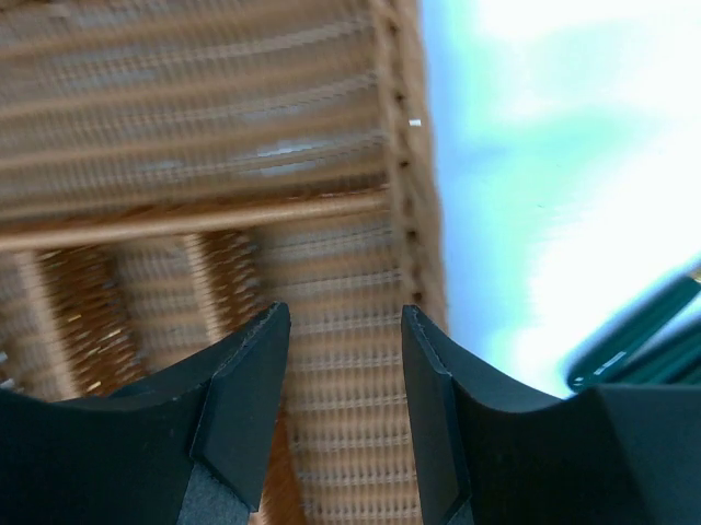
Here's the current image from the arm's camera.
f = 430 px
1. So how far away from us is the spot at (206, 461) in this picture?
~73 millimetres
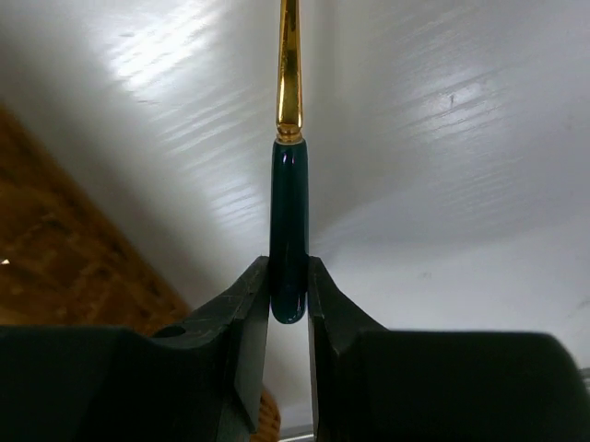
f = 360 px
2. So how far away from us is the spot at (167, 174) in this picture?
~143 millimetres
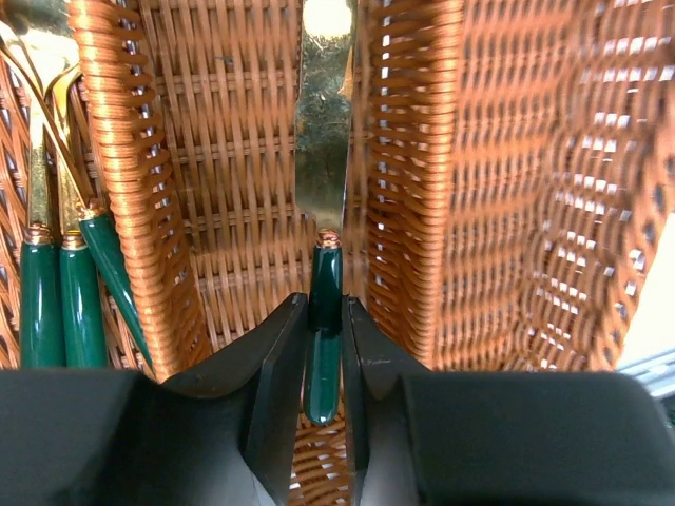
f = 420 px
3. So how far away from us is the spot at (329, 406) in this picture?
~147 millimetres
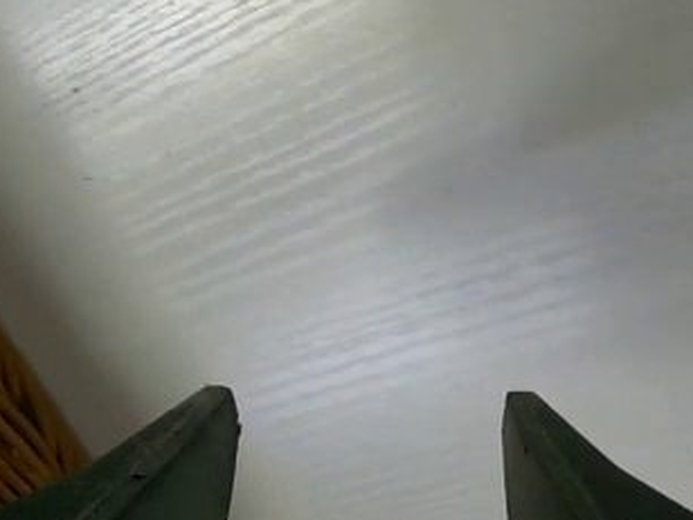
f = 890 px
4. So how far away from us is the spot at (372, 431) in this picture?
~226 millimetres
